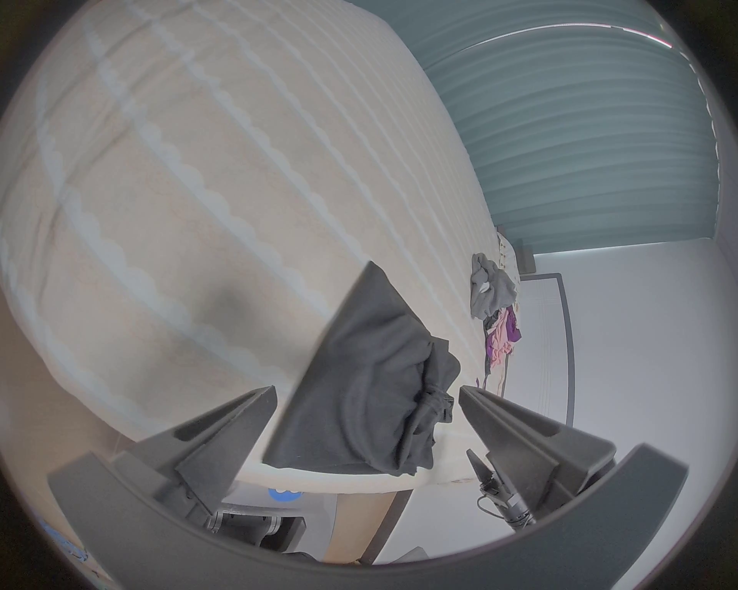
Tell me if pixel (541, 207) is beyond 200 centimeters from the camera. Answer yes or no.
No.
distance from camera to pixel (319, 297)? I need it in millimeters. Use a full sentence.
The camera sees pixel (319, 297) at a depth of 182 millimeters.
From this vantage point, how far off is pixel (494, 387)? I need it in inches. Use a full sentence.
The range from the camera to pixel (494, 387) is 34.2 inches.
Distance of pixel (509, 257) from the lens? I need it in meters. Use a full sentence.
Seen from the camera, pixel (509, 257) lies at a depth of 1.134 meters.
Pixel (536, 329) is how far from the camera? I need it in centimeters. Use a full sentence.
The estimated depth of pixel (536, 329) from the camera is 110.0 centimeters.
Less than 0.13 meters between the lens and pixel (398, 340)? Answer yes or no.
No.
